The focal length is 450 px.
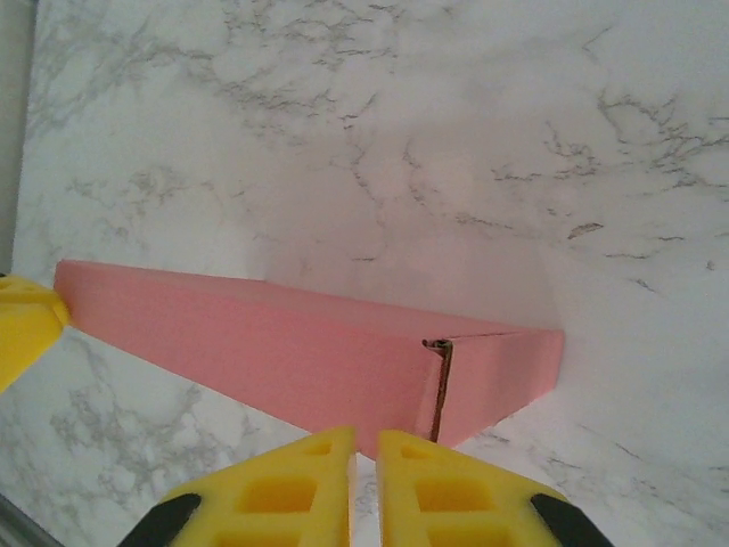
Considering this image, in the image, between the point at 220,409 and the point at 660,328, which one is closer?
the point at 660,328

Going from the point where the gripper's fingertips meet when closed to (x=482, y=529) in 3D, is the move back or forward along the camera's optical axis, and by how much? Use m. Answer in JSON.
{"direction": "back", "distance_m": 0.035}

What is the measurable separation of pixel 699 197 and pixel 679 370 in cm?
7.1

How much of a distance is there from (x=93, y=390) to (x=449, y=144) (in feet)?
1.359

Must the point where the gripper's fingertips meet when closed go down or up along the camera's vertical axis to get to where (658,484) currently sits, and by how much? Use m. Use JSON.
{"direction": "down", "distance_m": 0.048}

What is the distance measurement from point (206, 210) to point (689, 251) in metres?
0.319

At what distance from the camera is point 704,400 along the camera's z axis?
0.174 metres

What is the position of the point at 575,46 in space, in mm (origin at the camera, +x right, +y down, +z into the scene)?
(101, -110, 211)

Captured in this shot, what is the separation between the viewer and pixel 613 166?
0.198 meters

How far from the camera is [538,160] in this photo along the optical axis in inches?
8.55

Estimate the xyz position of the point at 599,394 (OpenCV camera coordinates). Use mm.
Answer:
(103, 51, 195)

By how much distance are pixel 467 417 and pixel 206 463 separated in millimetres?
281

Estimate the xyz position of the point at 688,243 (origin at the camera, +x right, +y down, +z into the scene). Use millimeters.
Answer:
(132, -14, 181)

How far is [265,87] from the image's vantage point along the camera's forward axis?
1.091ft

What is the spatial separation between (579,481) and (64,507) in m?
0.502

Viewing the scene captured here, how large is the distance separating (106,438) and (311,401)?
39.8 centimetres

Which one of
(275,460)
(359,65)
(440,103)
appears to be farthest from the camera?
(359,65)

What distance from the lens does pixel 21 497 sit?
0.516 meters

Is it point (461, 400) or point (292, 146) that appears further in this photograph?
point (292, 146)

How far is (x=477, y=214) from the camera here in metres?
0.232

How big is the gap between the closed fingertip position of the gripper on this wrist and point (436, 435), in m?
0.022

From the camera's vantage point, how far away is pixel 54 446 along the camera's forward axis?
48.0 centimetres

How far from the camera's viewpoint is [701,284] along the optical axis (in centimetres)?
17.8

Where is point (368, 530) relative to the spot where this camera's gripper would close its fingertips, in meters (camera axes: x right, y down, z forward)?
(0.002, 0.108, 0.161)

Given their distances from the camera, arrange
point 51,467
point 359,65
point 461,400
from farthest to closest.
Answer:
1. point 51,467
2. point 359,65
3. point 461,400

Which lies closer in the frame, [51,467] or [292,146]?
[292,146]

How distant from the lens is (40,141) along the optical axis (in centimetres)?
56.4
